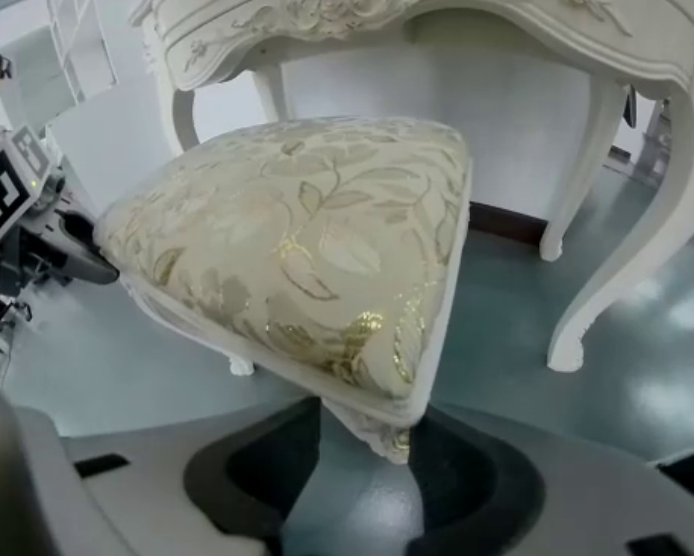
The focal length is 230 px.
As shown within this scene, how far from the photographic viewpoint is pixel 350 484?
313 millimetres

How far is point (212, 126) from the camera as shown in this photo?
0.837 metres

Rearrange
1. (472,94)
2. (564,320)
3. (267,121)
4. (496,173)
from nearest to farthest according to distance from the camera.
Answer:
(564,320) → (472,94) → (496,173) → (267,121)

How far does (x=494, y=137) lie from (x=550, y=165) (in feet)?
0.577

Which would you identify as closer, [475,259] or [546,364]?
[546,364]

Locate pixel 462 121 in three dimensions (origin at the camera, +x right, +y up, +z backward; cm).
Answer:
(30.2, 42.6, -50.6)

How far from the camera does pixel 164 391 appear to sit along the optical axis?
45.4cm

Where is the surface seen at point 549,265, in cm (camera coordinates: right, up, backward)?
(61.7, 4.5, -55.2)

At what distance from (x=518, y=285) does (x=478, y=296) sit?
13.8cm

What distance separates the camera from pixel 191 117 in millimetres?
431

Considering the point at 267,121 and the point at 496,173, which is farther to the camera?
the point at 267,121

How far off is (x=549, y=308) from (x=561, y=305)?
1.83 inches

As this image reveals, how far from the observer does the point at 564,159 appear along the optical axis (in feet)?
1.372

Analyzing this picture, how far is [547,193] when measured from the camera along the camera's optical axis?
1.657ft

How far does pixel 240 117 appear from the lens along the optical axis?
0.746 metres

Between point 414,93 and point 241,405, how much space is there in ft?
2.840

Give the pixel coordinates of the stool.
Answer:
[293, 241]

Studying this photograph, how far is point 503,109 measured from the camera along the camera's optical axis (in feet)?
1.406
